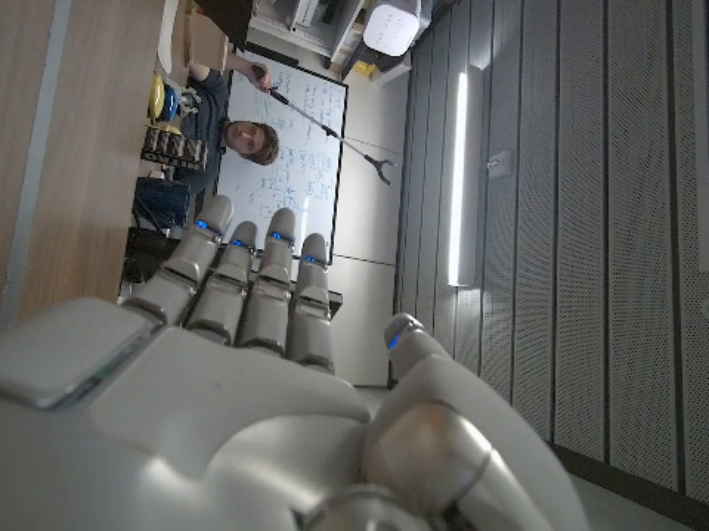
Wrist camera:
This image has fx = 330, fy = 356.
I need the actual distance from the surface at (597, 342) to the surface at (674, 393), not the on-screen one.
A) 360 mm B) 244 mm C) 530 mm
B
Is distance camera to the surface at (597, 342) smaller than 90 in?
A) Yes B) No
A
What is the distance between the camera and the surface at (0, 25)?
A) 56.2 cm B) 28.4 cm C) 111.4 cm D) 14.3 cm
D
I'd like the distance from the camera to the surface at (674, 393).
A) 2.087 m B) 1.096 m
B
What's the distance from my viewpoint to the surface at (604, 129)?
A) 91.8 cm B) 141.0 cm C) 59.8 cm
B
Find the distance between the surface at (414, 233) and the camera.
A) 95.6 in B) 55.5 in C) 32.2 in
A
